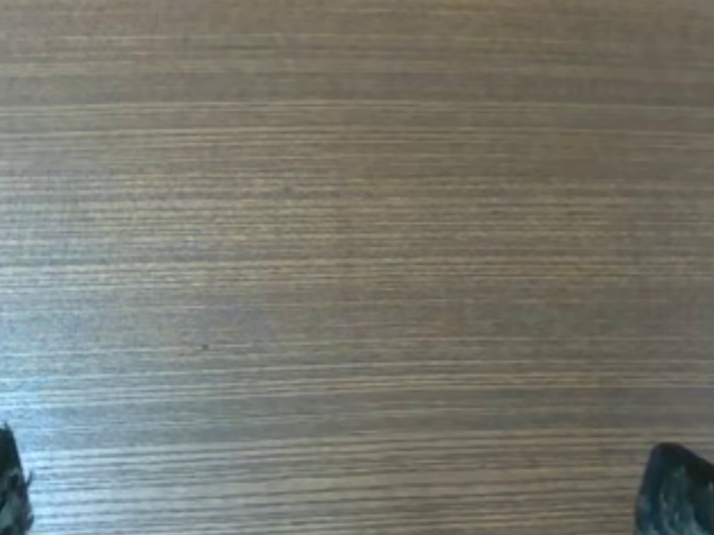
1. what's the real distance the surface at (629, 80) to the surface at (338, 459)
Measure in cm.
20.6 centimeters
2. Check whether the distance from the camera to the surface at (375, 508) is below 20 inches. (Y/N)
Y
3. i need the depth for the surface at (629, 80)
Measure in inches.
12.7 inches
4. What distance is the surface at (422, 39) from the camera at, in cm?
32.5 centimeters
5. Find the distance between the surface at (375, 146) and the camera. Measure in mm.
304 millimeters
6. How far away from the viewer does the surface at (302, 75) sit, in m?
0.315 meters
